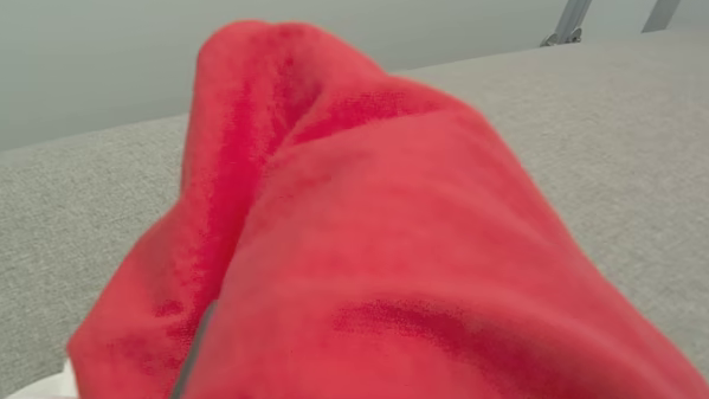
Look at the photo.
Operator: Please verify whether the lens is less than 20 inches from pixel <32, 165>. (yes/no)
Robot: yes
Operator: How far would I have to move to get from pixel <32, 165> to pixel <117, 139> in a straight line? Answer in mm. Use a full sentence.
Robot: The vector from pixel <32, 165> to pixel <117, 139> has a length of 52 millimetres.
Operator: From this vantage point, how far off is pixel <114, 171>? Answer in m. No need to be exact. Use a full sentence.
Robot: From the viewpoint of this photo, pixel <114, 171> is 0.26 metres away.
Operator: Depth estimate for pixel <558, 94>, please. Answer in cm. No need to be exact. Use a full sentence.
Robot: Pixel <558, 94> sits 41 centimetres from the camera.
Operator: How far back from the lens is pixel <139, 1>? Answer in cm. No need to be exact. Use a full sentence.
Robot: Measured from the camera, pixel <139, 1> is 57 centimetres away.
